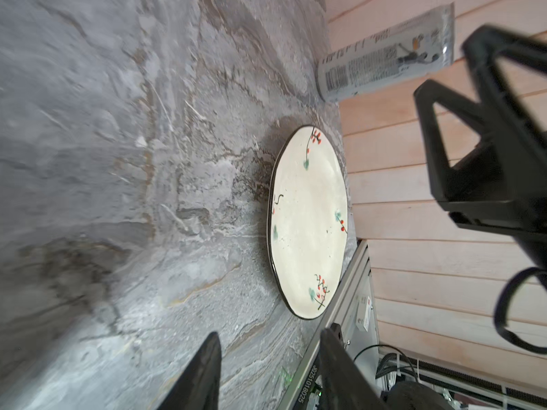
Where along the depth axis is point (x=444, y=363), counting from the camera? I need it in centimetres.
around 50.7 cm
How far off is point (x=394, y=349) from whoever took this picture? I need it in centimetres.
around 56.0 cm
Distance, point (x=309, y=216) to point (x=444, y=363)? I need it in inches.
around 20.3 in
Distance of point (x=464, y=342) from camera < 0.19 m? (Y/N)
N
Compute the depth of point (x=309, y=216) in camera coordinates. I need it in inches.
around 11.1 in
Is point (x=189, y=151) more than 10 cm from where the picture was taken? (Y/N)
Y
